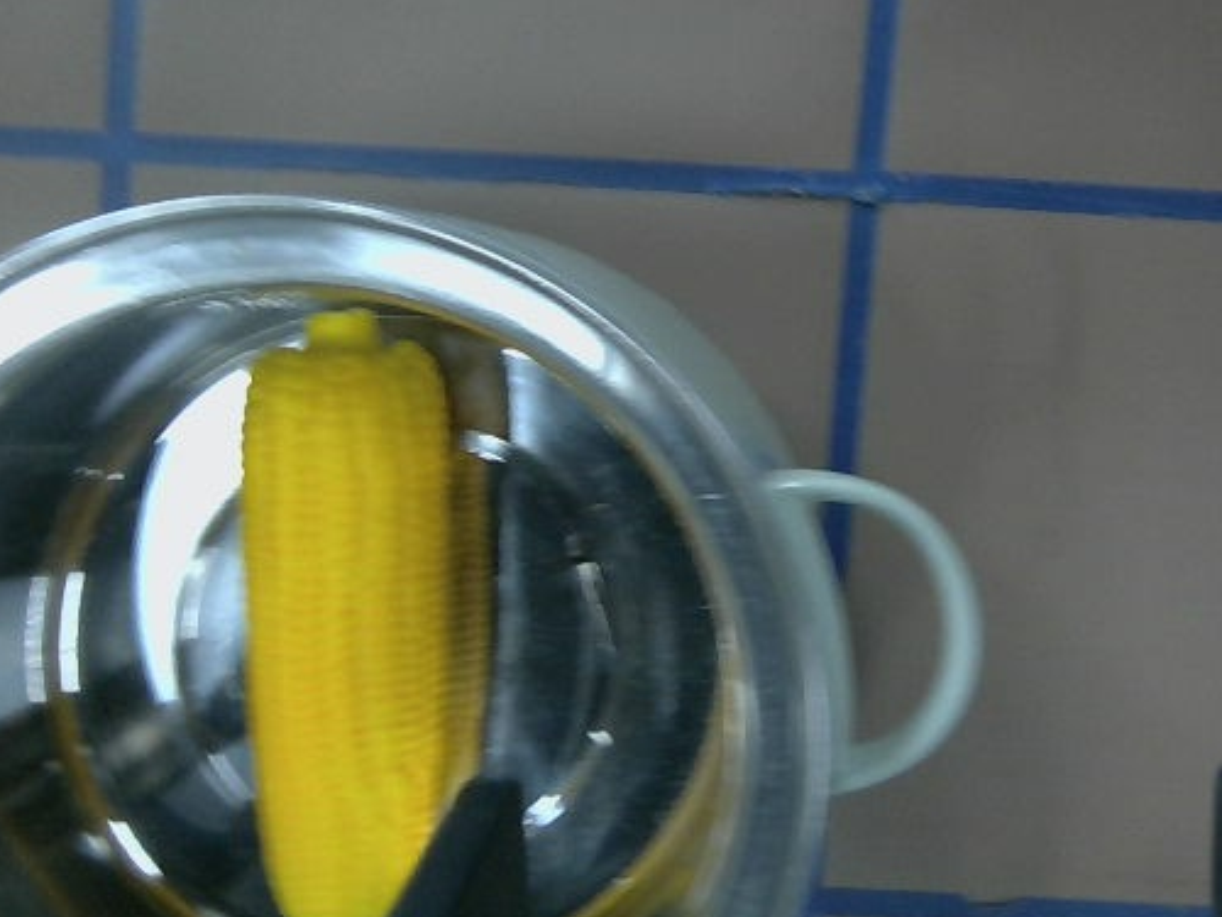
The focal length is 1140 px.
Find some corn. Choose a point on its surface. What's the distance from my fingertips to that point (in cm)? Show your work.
Where the fingertips would meet: pixel (861, 799), depth ≈ 16.0 cm
Corn: pixel (367, 617), depth ≈ 28.6 cm
Ahead = object depth - fingertip depth = 28.6 - 16.0 = 12.6 cm
Right of the fingertips ≈ -11.5 cm
Down from the fingertips ≈ 0.0 cm
Distance = √(ahead² + right² + down²) = √(12.6² + (-11.5)² + 0.0²) = 17.1 cm
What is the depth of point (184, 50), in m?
0.363
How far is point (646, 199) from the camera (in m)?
0.366
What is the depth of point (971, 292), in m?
0.368
